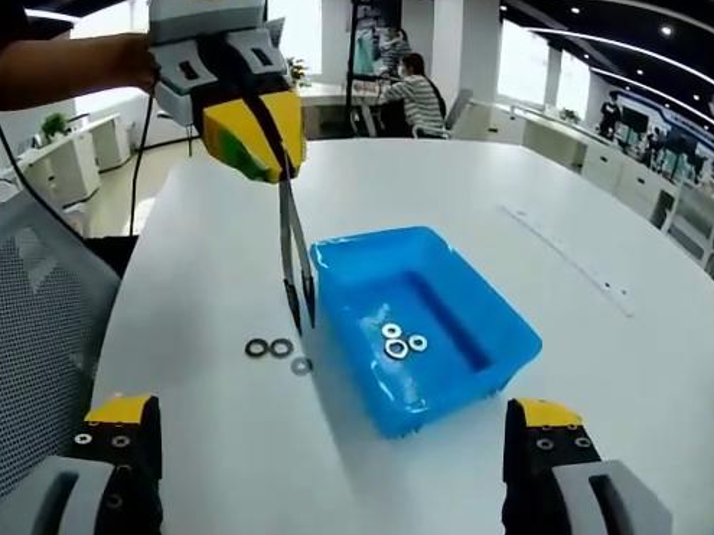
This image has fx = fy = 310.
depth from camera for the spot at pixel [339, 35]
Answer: The depth is 334.6cm.
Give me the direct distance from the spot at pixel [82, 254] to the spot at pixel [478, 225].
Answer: roughly 51.2cm
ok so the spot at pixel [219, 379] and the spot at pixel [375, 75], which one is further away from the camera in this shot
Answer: That would be the spot at pixel [375, 75].
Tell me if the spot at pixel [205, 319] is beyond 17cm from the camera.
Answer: yes
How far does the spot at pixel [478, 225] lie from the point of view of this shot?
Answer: Around 42.2cm.
